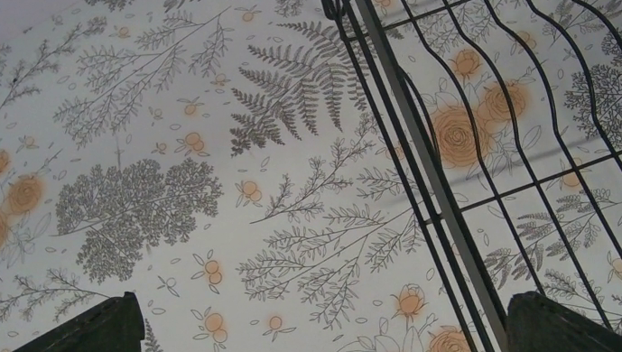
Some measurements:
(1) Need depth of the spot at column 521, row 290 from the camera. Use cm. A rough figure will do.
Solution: 25cm
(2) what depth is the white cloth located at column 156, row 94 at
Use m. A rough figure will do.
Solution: 0.31m
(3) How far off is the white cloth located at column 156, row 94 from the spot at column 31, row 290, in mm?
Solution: 172mm
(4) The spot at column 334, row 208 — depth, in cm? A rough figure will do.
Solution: 27cm
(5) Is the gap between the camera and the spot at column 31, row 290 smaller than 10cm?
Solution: no
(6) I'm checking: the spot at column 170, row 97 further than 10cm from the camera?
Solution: yes
